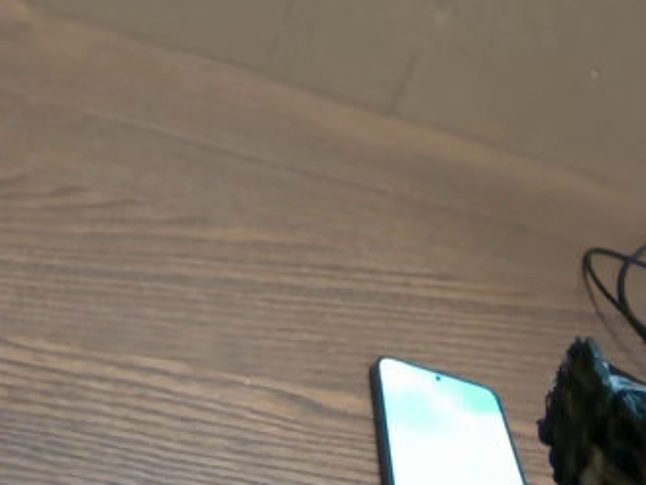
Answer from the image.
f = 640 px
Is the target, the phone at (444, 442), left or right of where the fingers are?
I'd say right.
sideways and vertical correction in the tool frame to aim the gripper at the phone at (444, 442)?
It's 9.2 cm right and 19.3 cm down in the gripper's frame.
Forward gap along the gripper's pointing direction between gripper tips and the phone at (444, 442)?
Still 15.2 cm.
